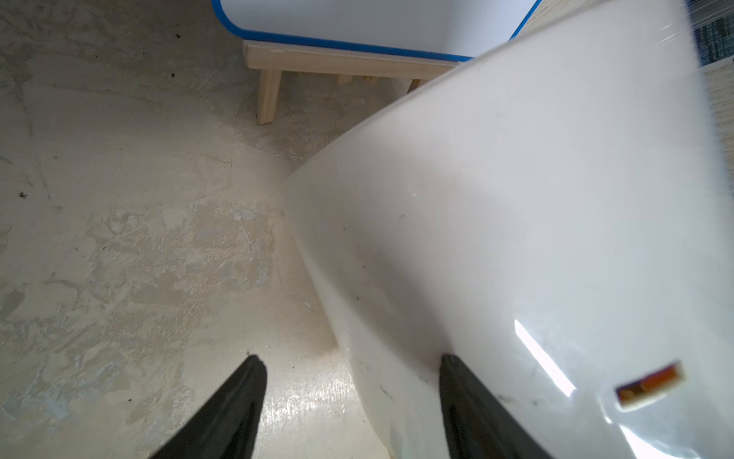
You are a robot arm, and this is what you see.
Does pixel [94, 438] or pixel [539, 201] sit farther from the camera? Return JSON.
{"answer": "pixel [94, 438]"}
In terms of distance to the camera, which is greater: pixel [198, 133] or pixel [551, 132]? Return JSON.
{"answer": "pixel [198, 133]"}
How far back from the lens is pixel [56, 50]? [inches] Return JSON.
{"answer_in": 8}
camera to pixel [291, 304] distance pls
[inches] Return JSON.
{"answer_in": 10}
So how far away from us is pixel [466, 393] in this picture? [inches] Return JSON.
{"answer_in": 3}
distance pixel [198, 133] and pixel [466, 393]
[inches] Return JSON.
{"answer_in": 11}
